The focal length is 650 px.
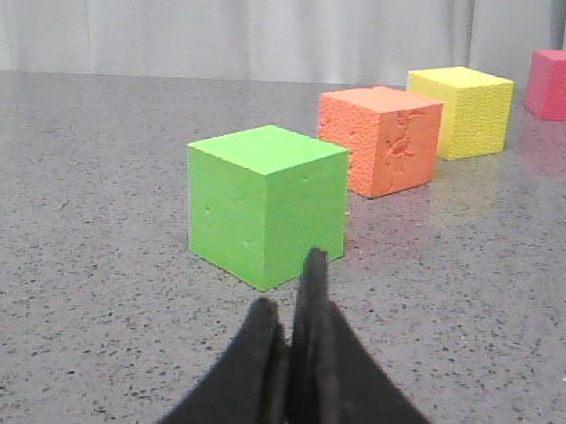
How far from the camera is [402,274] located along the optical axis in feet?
1.118

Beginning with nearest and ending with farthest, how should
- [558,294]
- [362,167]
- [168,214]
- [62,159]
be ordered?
[558,294]
[168,214]
[362,167]
[62,159]

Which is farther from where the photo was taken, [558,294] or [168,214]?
[168,214]

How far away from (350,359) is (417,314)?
0.217m

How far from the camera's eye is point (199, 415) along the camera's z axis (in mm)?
82

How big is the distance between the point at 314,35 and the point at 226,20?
0.336 ft

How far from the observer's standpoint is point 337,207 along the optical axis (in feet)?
1.117

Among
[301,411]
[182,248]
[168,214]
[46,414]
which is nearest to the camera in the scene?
[301,411]

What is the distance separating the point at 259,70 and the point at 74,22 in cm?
21.5

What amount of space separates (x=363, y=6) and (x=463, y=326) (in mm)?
527

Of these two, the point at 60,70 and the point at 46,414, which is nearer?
the point at 46,414

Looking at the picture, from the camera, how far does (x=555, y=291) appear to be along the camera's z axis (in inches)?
12.93

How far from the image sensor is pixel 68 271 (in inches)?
13.17

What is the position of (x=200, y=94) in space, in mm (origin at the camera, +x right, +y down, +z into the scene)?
(-87, -126, 697)

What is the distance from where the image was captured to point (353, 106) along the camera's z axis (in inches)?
16.94

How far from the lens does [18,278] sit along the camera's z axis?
0.328 meters

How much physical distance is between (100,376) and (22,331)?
5.1 centimetres

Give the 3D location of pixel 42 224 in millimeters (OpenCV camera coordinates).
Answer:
(-139, 7, 385)

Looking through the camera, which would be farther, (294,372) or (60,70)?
(60,70)

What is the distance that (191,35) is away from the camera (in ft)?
2.474

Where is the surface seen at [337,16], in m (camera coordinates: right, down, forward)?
(0.062, -0.224, 0.746)

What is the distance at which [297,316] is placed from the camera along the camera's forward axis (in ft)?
0.409

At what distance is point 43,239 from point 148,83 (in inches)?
15.75
